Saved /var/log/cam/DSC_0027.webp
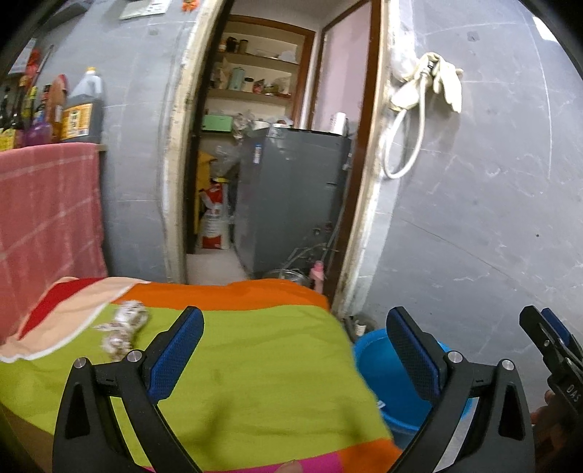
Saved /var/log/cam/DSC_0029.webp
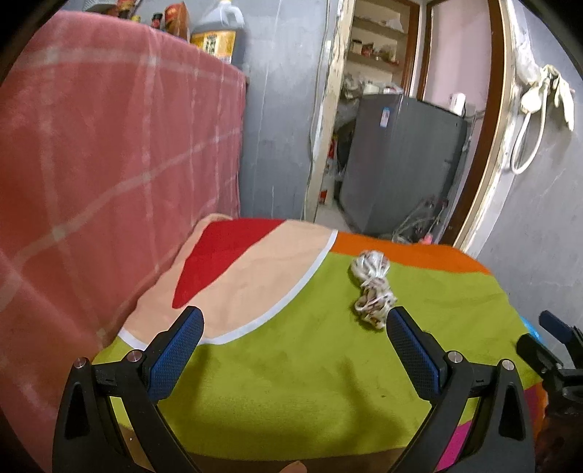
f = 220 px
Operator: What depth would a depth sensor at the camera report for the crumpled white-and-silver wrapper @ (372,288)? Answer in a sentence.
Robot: It's about 0.202 m away.
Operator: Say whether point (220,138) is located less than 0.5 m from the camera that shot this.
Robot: yes
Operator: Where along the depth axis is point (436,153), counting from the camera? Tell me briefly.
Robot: Close to 0.912 m.
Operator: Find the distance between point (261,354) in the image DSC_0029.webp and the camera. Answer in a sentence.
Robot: Point (261,354) in the image DSC_0029.webp sits about 0.148 m away.
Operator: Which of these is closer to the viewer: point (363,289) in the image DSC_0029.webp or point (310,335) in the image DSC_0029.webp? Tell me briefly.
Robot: point (310,335) in the image DSC_0029.webp
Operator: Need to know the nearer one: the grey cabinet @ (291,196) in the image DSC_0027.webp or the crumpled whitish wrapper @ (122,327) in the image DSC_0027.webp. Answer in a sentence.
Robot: The crumpled whitish wrapper sits closer.
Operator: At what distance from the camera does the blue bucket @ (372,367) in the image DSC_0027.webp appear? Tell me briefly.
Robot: Depth: 0.435 m.
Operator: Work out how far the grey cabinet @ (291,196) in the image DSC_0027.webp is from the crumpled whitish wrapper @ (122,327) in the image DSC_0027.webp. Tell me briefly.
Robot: Just about 1.015 m.
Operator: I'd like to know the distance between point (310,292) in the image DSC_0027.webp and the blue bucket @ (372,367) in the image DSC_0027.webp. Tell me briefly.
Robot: Approximately 0.254 m.
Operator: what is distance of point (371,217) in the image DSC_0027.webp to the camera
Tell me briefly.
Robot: Maybe 0.869 m.
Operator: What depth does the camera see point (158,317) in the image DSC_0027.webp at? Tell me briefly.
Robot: Somewhere near 0.244 m.
